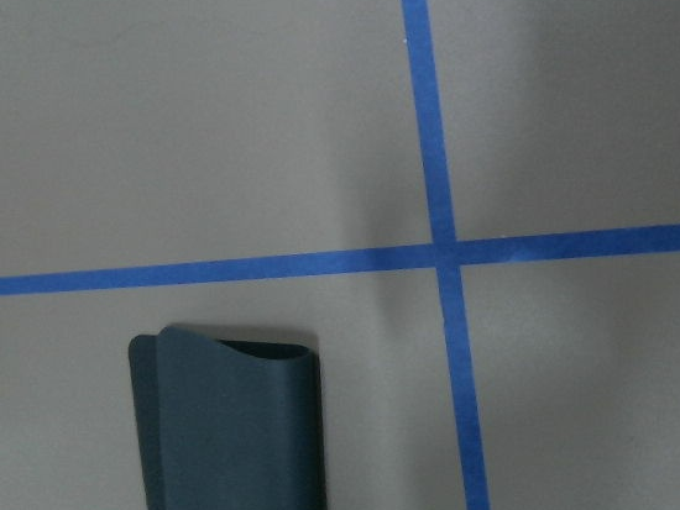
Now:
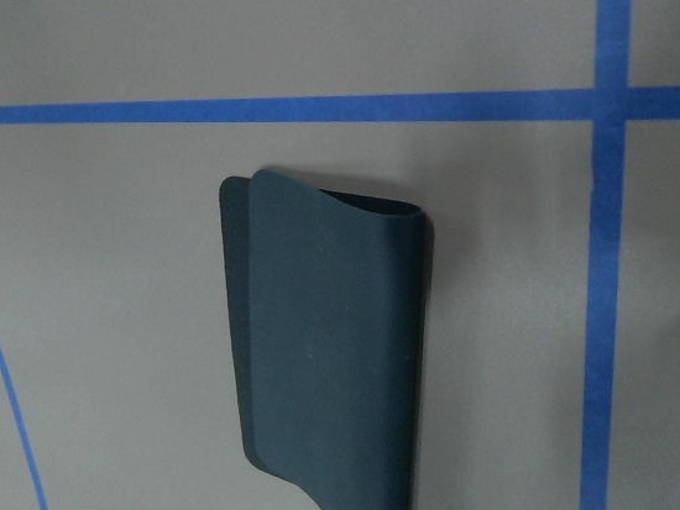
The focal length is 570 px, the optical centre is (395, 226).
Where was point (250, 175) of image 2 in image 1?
[156, 333]
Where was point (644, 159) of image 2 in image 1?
[478, 294]
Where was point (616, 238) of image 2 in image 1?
[468, 359]
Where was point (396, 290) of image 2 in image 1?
[294, 425]
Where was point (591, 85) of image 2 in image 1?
[430, 241]
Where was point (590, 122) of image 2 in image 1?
[434, 269]
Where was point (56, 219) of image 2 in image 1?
out of view
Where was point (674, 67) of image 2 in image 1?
[486, 225]
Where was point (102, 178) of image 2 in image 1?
[10, 346]
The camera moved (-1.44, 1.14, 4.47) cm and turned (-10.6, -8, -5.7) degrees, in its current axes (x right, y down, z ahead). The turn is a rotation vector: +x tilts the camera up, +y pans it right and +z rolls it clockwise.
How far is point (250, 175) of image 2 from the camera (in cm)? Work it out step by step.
Match in image 1: (156, 333)
Lens distortion: small
Corrected for the turn = (156, 333) rotated by (10.6, 8, 5.7) degrees = (244, 205)
Parallax in y = 205 - 175 = 30 px
Pixels from centre = 205 - 226 = -21 px
Depth = (focal length * move down - pixels from centre * move ahead) / parallax = (570 * 1.14 - (-21) * 4.47) / 30 = (649.8 - (-93.87)) / 30 = 743.67 / 30 = 24.8 cm
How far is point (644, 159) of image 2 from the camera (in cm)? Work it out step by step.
Match in image 1: (478, 294)
Lens distortion: small
Corrected for the turn = (478, 294) rotated by (10.6, 8, 5.7) degrees = (559, 201)
Parallax in x = 559 - 644 = -85 px
Pixels from centre = 559 - 395 = 164 px
Depth = (focal length * move right - pixels from centre * move ahead) / parallax = (570 * (-1.44) - 164 * 4.47) / (-85) = (-820.8 - 733.08) / (-85) = -1553.88 / (-85) = 18.3 cm
